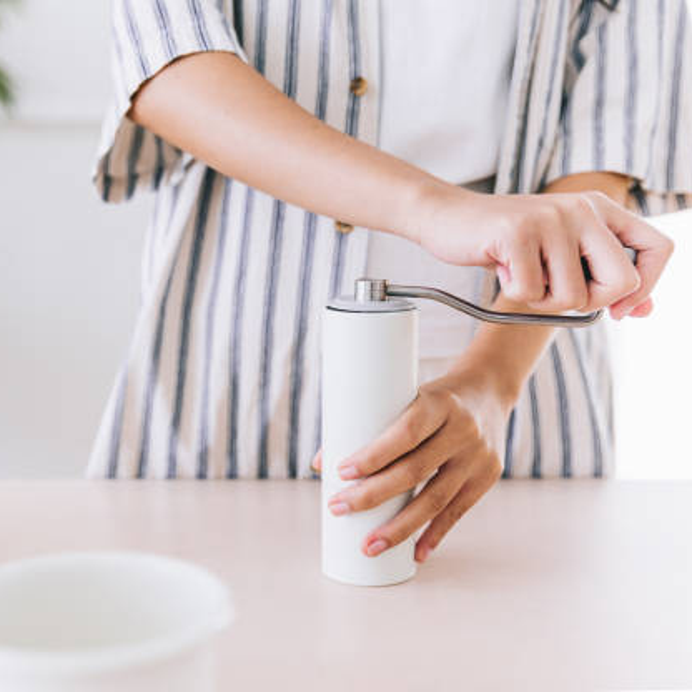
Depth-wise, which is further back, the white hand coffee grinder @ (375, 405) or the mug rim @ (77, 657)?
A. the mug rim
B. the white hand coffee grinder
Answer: B. the white hand coffee grinder
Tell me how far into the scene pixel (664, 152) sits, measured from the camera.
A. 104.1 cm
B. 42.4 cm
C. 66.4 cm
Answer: A. 104.1 cm
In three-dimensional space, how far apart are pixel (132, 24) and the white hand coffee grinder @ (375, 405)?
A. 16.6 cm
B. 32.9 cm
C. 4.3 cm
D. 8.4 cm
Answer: B. 32.9 cm
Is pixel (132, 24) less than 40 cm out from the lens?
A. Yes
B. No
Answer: B. No
